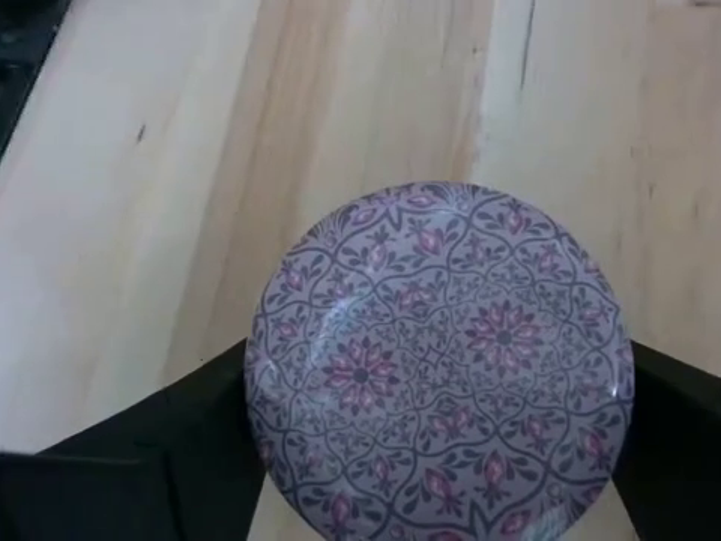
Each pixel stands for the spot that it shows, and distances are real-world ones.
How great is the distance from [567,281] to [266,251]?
0.080 meters

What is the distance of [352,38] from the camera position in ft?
0.481

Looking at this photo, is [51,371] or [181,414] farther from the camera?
[51,371]

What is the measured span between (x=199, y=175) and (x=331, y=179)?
0.125 ft

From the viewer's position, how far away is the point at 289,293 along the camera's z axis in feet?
0.265

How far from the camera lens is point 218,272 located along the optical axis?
5.17 inches

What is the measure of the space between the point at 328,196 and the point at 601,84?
8.1 cm

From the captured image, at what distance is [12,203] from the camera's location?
0.148 metres

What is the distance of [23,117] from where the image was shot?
0.513 ft

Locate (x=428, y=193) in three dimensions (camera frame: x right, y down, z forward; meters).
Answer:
(0.011, -0.013, 0.081)

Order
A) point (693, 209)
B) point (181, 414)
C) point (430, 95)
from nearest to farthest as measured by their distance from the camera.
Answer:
point (181, 414), point (693, 209), point (430, 95)

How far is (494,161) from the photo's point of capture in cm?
12.8

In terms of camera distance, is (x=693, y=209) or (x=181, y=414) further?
(x=693, y=209)

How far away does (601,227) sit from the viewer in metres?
0.119

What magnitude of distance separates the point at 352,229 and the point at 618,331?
0.148 feet

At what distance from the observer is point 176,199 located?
14.0cm

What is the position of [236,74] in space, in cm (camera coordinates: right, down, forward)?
(-3.7, -5.9, 14.9)

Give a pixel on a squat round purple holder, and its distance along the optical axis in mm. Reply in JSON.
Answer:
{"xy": [440, 361], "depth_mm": 75}
